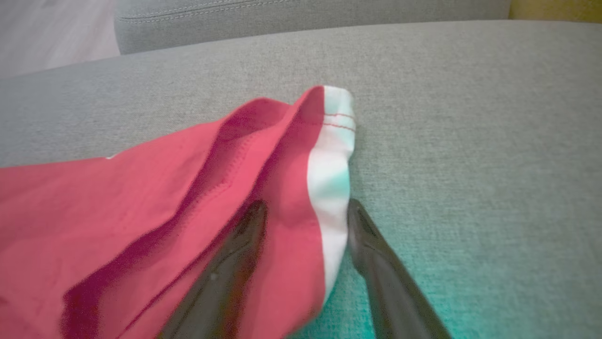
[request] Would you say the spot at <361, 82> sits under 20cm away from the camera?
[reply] Yes
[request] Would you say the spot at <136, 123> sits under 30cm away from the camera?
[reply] Yes
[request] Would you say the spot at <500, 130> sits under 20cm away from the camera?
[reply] Yes
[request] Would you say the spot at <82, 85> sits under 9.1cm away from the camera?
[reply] No
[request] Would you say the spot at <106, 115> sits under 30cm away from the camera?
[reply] Yes
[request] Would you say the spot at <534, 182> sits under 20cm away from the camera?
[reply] Yes
